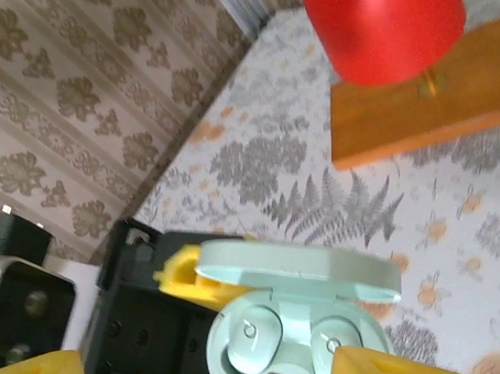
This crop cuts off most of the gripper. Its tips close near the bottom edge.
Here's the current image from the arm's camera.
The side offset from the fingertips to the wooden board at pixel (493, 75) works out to 0.27 metres to the right.
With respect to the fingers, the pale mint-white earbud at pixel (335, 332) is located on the right.
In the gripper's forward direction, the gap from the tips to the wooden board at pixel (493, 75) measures 0.33 metres.
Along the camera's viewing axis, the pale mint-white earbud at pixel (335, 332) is 0.13 metres out.
